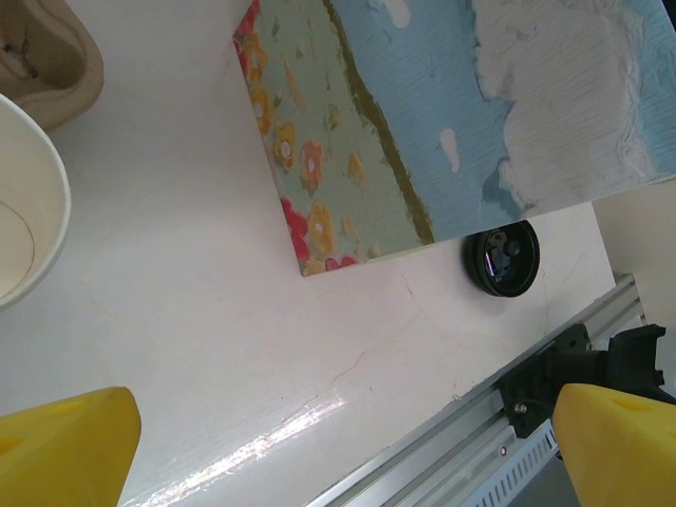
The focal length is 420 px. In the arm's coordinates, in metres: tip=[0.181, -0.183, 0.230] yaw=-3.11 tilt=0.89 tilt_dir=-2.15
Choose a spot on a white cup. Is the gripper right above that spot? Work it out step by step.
White cup: at (34, 180)
Going straight down, the gripper lands at: (153, 374)
Offset right in the picture ≈ -0.072 m
Offset up in the picture ≈ 0.083 m
Picture right, in the arm's axes = (cos(yaw), sin(yaw)) = (cos(-3.11), sin(-3.11)) = (-1.000, -0.032)
Picture up, in the arm's axes = (-sin(yaw), cos(yaw)) = (0.032, -1.000)
Move = offset right × picture right + offset up × picture up = -0.072 × (-1.000, -0.032) + 0.083 × (0.032, -1.000) = (0.075, -0.081) m
New position = tip + move = (0.181, -0.183) + (0.075, -0.081) = (0.256, -0.264) m
Distance to move = √(0.075² + (-0.081)²) = 0.110 m
Lined up (within 0.02 m)? 0.110 ≥ 0.02, so no
